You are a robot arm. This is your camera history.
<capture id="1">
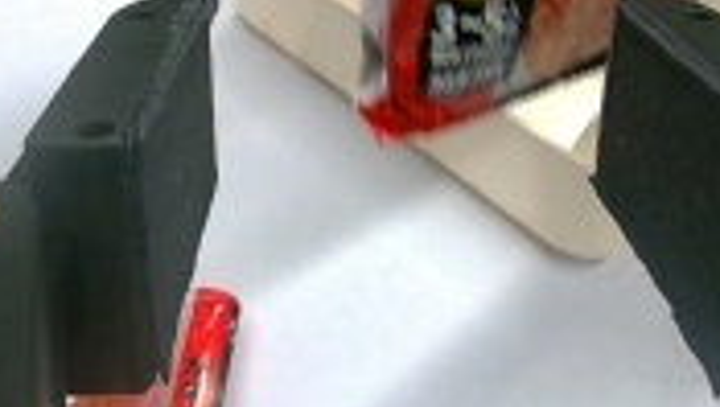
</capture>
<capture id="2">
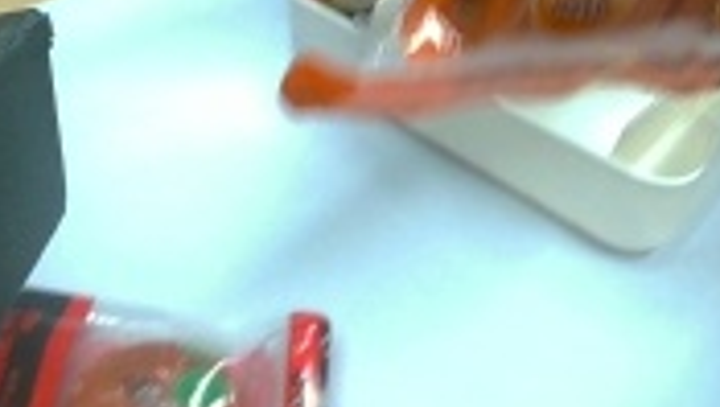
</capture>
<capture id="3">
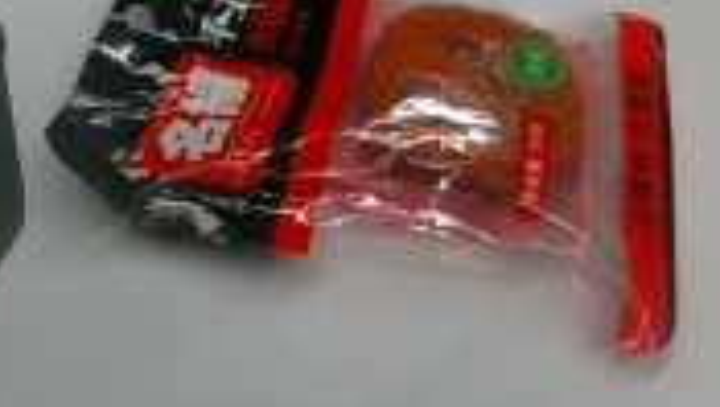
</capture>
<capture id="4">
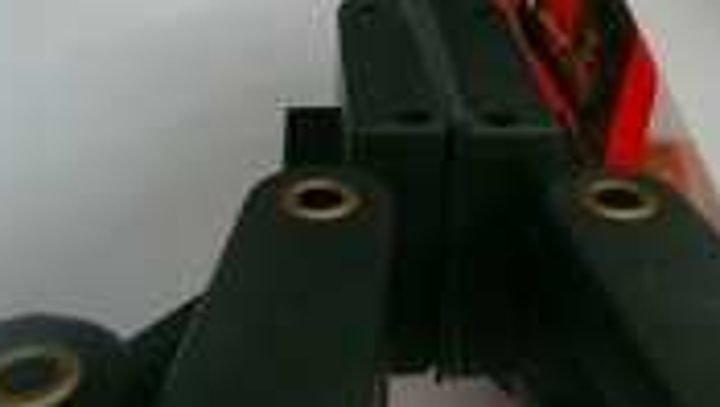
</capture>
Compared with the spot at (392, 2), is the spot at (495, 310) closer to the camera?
yes
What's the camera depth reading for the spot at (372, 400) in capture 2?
~13.1 inches
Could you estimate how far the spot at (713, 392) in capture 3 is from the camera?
~8.5 inches
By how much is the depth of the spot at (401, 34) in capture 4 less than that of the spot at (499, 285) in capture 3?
4.3 inches
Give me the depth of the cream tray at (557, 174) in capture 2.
~15.1 inches
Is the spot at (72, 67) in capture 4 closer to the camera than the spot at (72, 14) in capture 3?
yes
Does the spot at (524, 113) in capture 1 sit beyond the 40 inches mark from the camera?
no
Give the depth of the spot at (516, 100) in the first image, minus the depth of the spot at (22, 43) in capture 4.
2.1 inches
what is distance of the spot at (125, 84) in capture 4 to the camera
~8.3 inches
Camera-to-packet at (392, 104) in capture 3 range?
~9.0 inches
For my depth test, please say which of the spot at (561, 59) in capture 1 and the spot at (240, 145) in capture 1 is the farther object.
the spot at (240, 145) in capture 1
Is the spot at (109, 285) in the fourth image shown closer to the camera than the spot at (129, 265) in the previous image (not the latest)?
yes
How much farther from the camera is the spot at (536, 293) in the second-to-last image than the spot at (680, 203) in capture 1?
5.0 inches
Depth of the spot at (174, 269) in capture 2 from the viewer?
~14.4 inches
